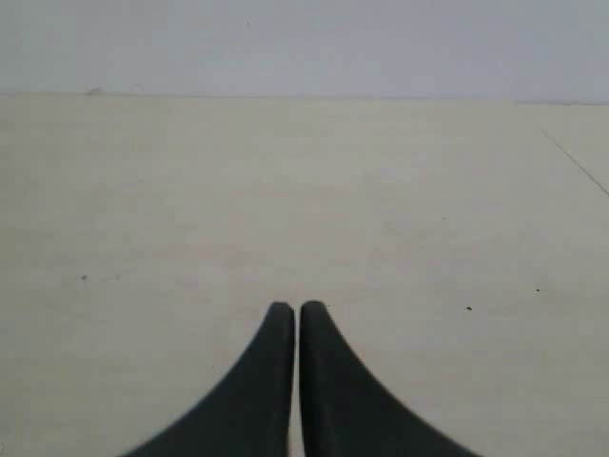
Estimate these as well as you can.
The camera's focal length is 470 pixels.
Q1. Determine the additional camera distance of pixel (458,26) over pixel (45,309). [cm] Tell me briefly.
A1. The additional distance from the camera to pixel (458,26), beyond pixel (45,309), is 28.1cm.

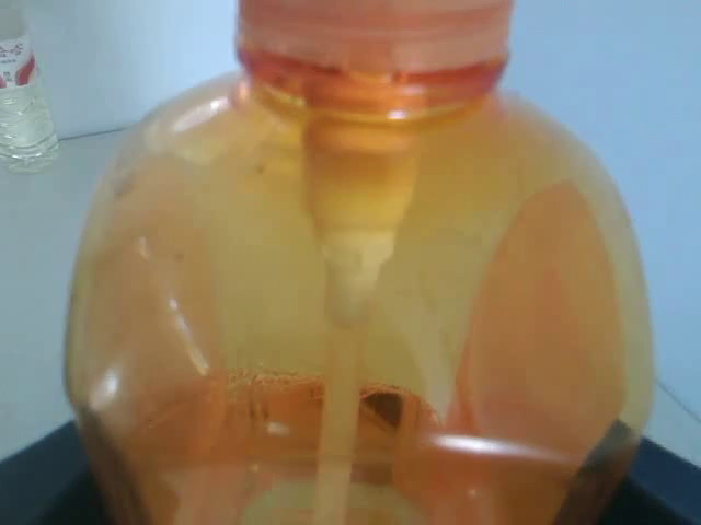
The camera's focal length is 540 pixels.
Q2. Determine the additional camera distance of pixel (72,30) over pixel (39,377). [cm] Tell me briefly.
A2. The additional distance from the camera to pixel (72,30), beyond pixel (39,377), is 17.1cm.

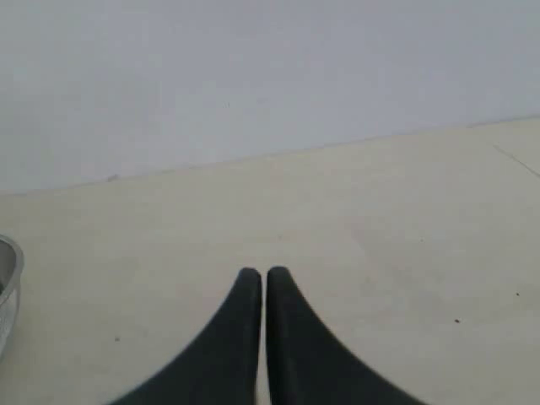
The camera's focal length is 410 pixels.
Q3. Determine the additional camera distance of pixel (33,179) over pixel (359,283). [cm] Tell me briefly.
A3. The additional distance from the camera to pixel (33,179), beyond pixel (359,283), is 29.0cm.

